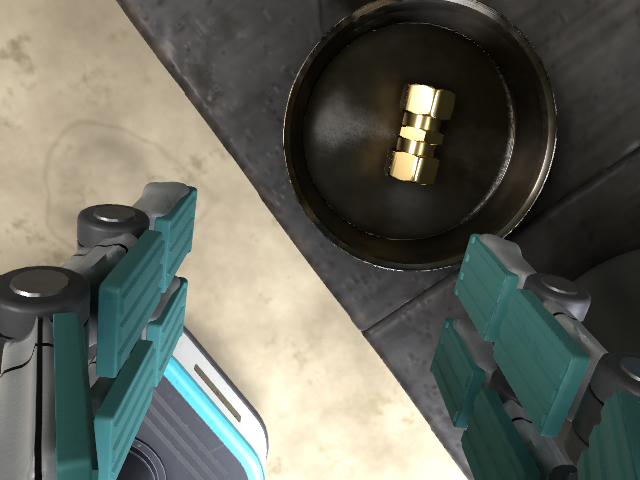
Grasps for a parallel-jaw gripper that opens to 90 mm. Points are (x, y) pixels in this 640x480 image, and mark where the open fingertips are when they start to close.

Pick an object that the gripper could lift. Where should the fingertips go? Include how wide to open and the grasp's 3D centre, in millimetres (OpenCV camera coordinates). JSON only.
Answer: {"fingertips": [[373, 125], [456, 142]], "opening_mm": 50, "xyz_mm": [55, -62, 318]}

